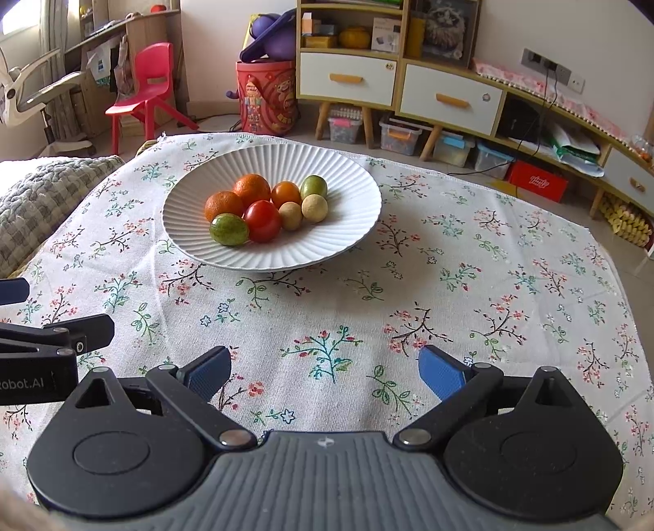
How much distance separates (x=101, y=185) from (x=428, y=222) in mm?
443

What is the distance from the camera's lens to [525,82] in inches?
30.05

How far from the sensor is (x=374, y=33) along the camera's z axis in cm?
87.7

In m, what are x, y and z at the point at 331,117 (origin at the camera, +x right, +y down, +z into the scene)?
(0.029, -0.644, 1.103)

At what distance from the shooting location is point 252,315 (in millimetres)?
228

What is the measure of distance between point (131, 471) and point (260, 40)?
4.196 ft

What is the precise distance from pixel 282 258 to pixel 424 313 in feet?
0.398

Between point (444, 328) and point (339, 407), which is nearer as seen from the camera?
point (339, 407)

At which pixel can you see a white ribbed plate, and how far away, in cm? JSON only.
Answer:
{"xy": [347, 229], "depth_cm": 25.6}

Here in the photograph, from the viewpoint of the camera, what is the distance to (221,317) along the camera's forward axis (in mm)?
227

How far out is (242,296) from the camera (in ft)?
0.782

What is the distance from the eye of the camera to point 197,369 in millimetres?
94

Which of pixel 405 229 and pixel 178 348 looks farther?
pixel 405 229

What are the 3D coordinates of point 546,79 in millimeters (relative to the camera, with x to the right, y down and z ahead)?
(886, -794, 767)

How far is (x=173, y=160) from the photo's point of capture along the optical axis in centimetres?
37.6

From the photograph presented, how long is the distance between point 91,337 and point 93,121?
2042 millimetres

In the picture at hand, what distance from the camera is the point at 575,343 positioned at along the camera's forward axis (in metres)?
0.219

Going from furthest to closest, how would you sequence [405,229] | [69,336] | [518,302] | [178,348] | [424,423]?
[405,229], [518,302], [178,348], [69,336], [424,423]

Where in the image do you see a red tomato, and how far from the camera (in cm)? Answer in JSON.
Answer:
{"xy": [262, 215], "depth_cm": 25.3}
